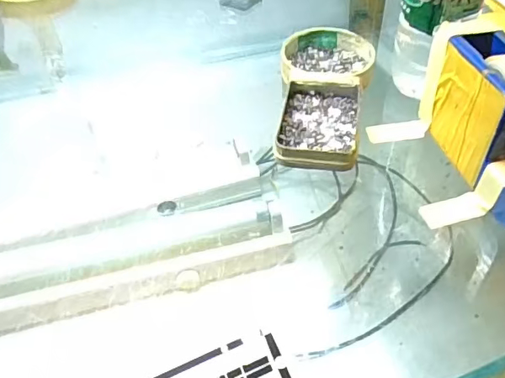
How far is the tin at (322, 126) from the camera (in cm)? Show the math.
Edge pixels: (317, 84), (317, 169)
Physical size ≈ 6.6 cm
Size in pixels = 169 - 84 = 85 px
Focal length ≈ 490 px
Depth = focal length × physical size / size in pixels = 490 × 6.6 / 85 = 38.0 cm
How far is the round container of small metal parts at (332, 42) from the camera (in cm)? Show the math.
Edge pixels: (280, 53), (375, 56)
Physical size ≈ 8.5 cm
Size in pixels = √((375 - 280)² + (56 - 53)²) = 95 px
Depth = focal length × physical size / size in pixels = 490 × 8.5 / 95 = 43.8 cm
